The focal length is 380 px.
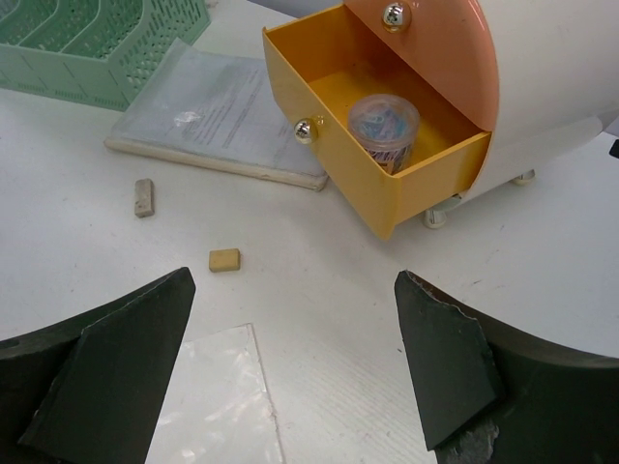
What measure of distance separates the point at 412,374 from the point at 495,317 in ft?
0.938

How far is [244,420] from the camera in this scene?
33.7 cm

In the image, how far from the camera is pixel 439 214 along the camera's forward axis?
16.36 inches

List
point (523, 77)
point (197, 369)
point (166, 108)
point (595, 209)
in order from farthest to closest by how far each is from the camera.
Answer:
1. point (166, 108)
2. point (595, 209)
3. point (197, 369)
4. point (523, 77)

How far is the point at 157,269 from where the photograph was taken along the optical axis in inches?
16.95

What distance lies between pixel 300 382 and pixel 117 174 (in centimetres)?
37.4

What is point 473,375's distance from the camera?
82 mm

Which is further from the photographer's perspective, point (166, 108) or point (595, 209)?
point (166, 108)

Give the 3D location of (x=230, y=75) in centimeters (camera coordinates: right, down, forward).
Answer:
(-12.6, -25.8, 60.0)

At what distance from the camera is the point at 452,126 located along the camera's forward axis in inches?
14.46

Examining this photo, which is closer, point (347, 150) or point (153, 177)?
point (347, 150)

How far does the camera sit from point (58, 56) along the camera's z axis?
1.728 ft

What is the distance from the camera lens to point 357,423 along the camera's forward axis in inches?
13.02

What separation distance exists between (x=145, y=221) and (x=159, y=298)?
1.266 ft

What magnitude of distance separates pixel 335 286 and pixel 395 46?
233 mm

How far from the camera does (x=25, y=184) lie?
520mm

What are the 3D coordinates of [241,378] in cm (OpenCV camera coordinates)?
(-6.5, 13.3, 35.6)
